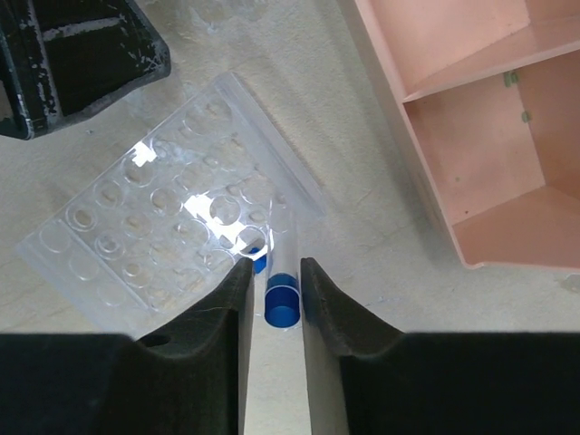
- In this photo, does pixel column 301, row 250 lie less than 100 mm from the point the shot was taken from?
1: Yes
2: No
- 2
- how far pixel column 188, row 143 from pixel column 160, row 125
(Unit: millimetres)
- 16 mm
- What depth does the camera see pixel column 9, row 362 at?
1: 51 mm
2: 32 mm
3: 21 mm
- 2
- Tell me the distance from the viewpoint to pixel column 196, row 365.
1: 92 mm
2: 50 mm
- 2
